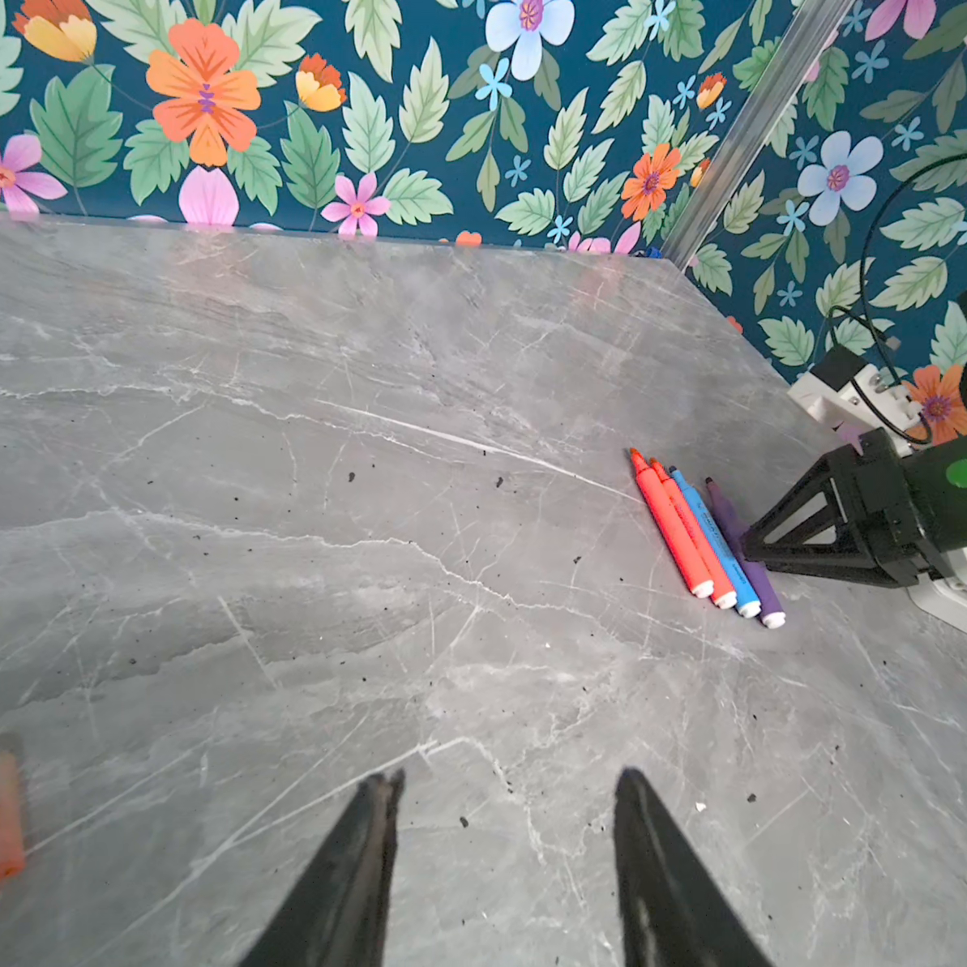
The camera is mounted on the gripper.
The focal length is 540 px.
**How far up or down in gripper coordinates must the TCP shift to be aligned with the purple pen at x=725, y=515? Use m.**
Shift 0.117 metres down.

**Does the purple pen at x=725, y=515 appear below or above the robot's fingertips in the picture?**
In the picture, the purple pen at x=725, y=515 is above the robot's fingertips.

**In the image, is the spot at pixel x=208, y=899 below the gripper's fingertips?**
Yes.

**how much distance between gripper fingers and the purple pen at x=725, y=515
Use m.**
The gap is 0.374 metres.

